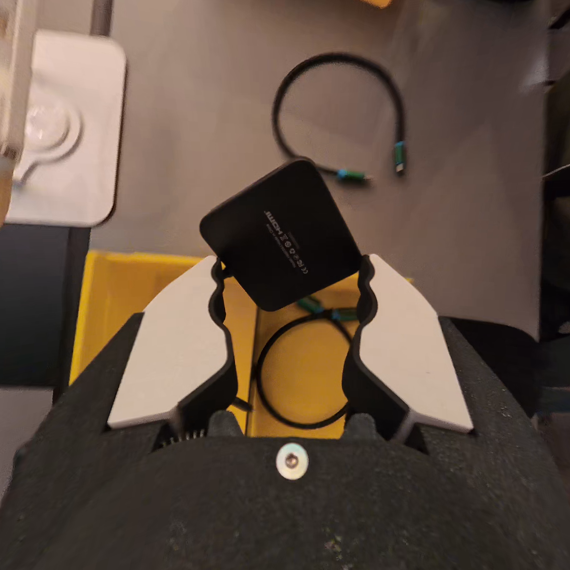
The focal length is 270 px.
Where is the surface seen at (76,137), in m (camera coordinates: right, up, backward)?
(-0.245, 0.176, -0.318)

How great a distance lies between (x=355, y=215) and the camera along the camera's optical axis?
13.25 inches

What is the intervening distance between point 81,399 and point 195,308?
3.7cm

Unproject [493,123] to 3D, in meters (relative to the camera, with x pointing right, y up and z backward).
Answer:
(0.283, 0.220, -0.340)

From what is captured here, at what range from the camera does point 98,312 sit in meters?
0.242

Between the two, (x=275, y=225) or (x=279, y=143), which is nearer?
(x=275, y=225)

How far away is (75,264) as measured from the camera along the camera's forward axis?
0.327m

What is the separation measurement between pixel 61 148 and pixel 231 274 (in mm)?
328

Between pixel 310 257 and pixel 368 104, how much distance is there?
315mm

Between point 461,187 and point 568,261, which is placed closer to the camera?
point 461,187

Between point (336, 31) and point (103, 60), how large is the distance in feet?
0.963

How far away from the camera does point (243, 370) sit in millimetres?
326

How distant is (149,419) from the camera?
0.062m

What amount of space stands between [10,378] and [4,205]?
0.234 metres

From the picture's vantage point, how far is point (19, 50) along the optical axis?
187 mm

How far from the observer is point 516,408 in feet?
0.203

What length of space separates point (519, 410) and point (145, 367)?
3.65 inches

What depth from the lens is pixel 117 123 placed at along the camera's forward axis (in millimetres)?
323

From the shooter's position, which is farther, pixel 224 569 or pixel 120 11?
pixel 120 11

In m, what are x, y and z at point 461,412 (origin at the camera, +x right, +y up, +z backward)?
(0.041, -0.029, -0.061)

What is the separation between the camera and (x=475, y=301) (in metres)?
0.341

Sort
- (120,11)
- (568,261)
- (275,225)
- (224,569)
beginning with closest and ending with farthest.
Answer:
(224,569)
(275,225)
(120,11)
(568,261)

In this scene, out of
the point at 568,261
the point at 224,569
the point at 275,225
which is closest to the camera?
the point at 224,569
